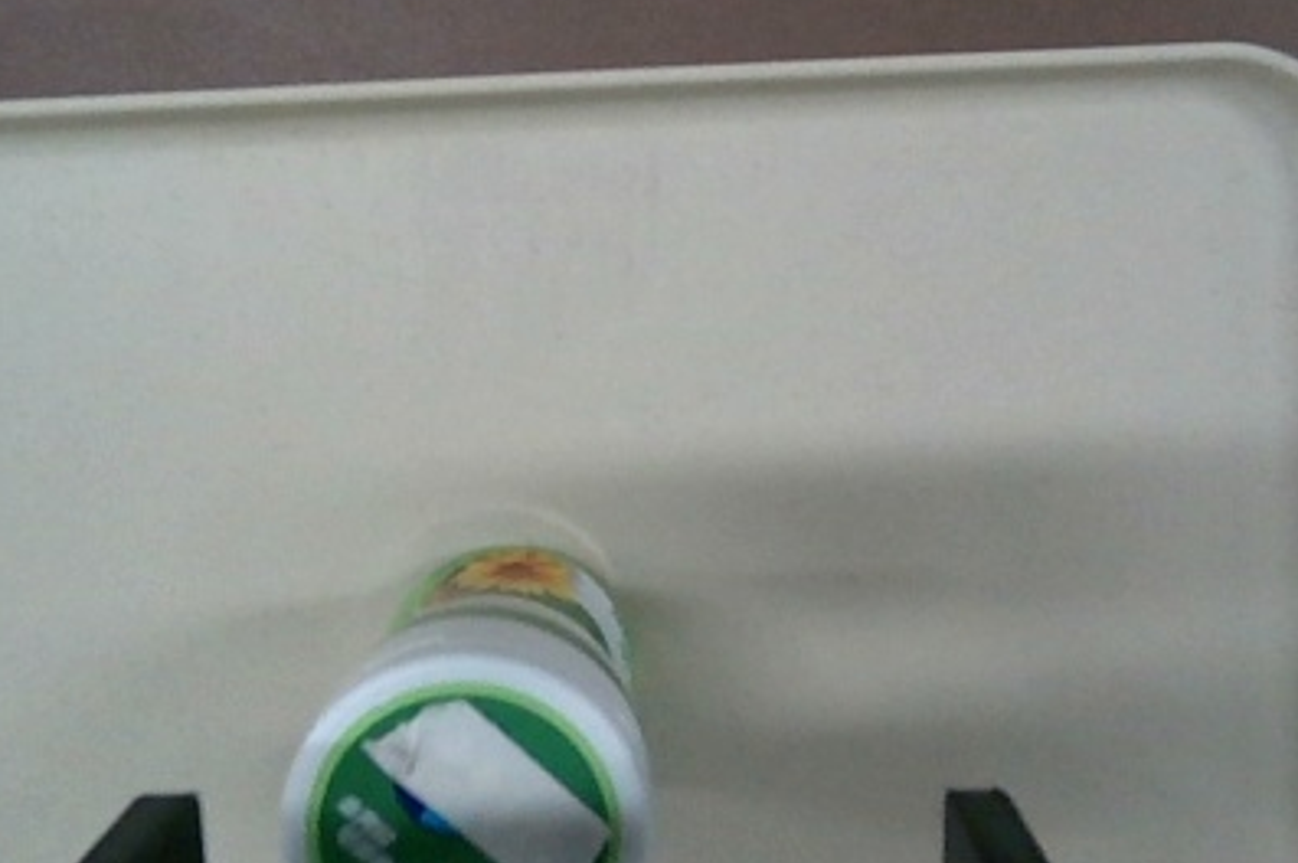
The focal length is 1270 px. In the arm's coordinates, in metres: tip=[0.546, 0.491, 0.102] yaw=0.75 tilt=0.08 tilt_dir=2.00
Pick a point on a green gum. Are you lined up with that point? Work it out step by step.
Green gum: pixel (469, 841)
Spot straight below the gripper: (588, 724)
Offset right in the image: about -0.018 m
Offset up in the image: about -0.016 m
Image right, in the arm's axes = (cos(yaw), sin(yaw)) = (cos(0.75), sin(0.75)) = (0.732, 0.682)
Image up, in the arm's axes = (-sin(yaw), cos(yaw)) = (-0.682, 0.732)
Move = offset right * image right + offset up * image up = -0.018 * (0.732, 0.682) + (-0.016) * (-0.682, 0.732) = (-0.002, -0.024) m
New position = tip + move = (0.546, 0.491) + (-0.002, -0.024) = (0.544, 0.467) m
Distance to move = sqrt((-0.002)^2 + (-0.024)^2) = 0.024 m
Lined up (within 0.02 m)? 0.024 >= 0.02, so no
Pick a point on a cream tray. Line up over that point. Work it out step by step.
Cream tray: pixel (27, 335)
Spot straight below the gripper: (588, 724)
Offset right in the image: about -0.118 m
Offset up in the image: about 0.057 m
Image right, in the arm's axes = (cos(yaw), sin(yaw)) = (cos(0.75), sin(0.75)) = (0.732, 0.682)
Image up, in the arm's axes = (-sin(yaw), cos(yaw)) = (-0.682, 0.732)
Move = offset right * image right + offset up * image up = -0.118 * (0.732, 0.682) + 0.057 * (-0.682, 0.732) = (-0.125, -0.039) m
New position = tip + move = (0.546, 0.491) + (-0.125, -0.039) = (0.421, 0.452) m
Distance to move = sqrt((-0.125)^2 + (-0.039)^2) = 0.131 m
Lined up before the move (within 0.02 m)? 0.131 >= 0.02, so no
